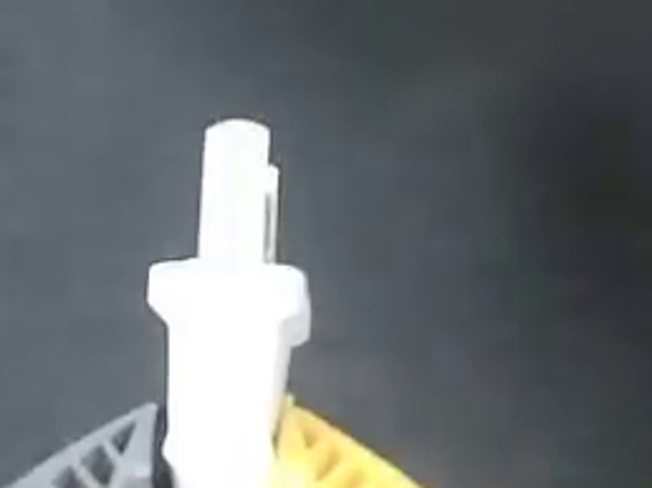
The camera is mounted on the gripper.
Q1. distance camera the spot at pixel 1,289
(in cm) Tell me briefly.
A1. The camera is separated from the spot at pixel 1,289 by 17.9 cm.

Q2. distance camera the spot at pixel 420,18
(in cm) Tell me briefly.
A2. The depth of the spot at pixel 420,18 is 16.5 cm.

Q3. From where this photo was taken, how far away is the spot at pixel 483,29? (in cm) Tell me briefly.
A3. The distance from the camera to the spot at pixel 483,29 is 16.5 cm.

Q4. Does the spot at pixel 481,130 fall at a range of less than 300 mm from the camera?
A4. yep

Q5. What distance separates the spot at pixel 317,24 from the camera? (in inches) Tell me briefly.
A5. The range from the camera to the spot at pixel 317,24 is 6.5 in.

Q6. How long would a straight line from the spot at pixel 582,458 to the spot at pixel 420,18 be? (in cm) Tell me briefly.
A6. Straight-line distance, the spot at pixel 582,458 to the spot at pixel 420,18: 7.3 cm.

